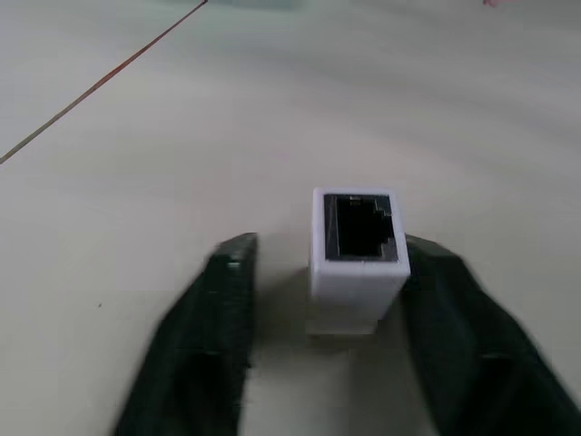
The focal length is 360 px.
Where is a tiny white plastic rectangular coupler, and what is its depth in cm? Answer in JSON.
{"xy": [354, 292], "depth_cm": 7.6}
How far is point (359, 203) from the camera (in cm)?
8.3
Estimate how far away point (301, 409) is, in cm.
7.7
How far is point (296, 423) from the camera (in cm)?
7.5
